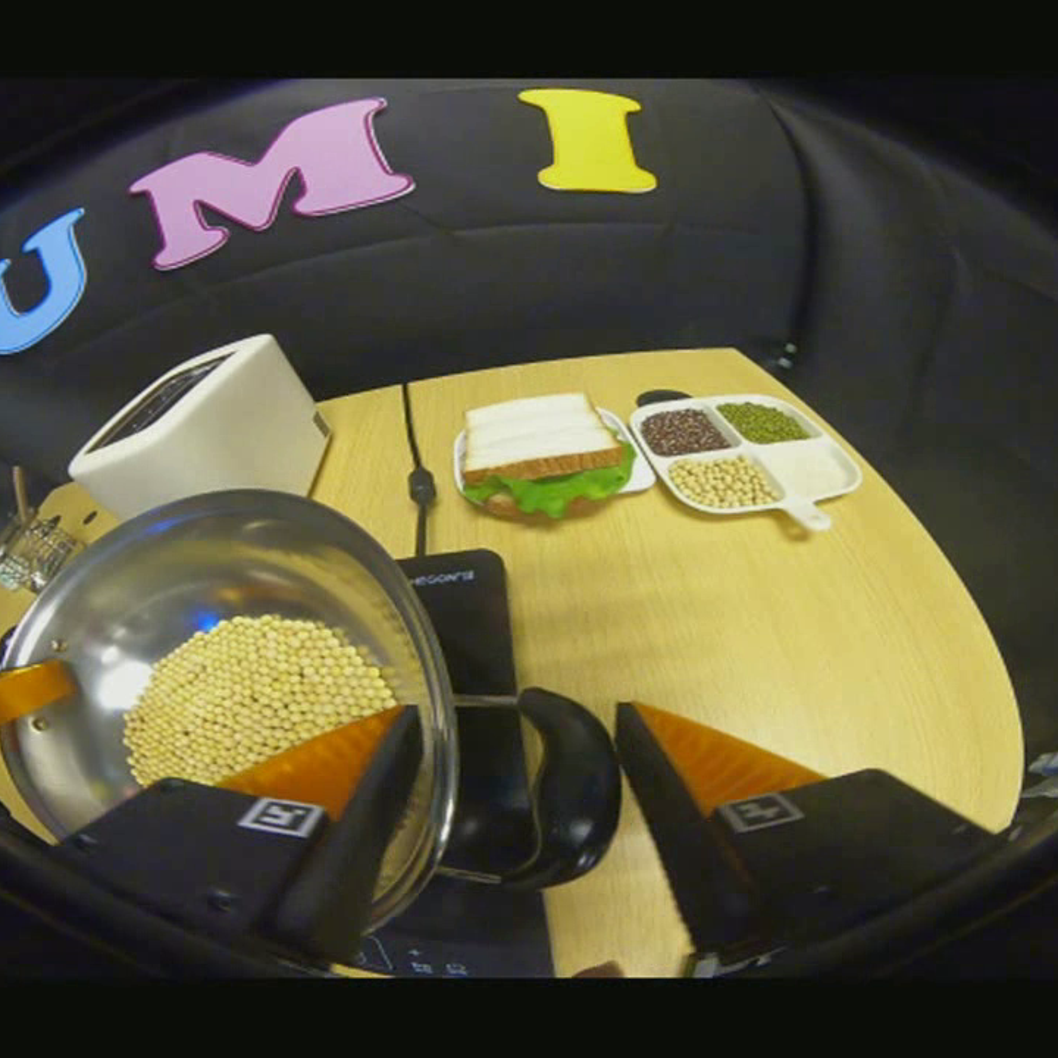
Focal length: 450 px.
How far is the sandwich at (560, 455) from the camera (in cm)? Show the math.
Real size ≈ 10.9 cm
Edge pixels: (464, 462), (634, 451)
Apparent size = √((634 - 464)² + (462 - 451)²) = 170 px
Distance = focal length · real size / apparent size = 450 · 10.9 / 170 = 28.9 cm
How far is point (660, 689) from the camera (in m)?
0.198
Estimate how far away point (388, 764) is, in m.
0.100
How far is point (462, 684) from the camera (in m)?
0.188
